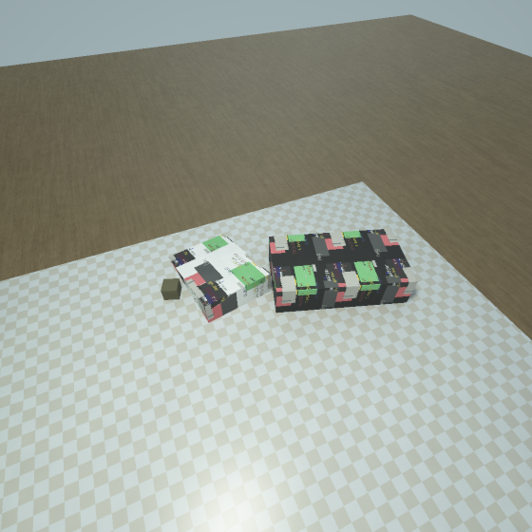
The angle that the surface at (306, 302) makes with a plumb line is 0°.
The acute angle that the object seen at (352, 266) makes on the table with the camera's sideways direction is 5°.
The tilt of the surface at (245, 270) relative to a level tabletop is 15°.
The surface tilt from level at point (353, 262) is 0°.
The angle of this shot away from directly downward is 41°.
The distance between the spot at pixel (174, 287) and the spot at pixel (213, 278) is 3 inches.
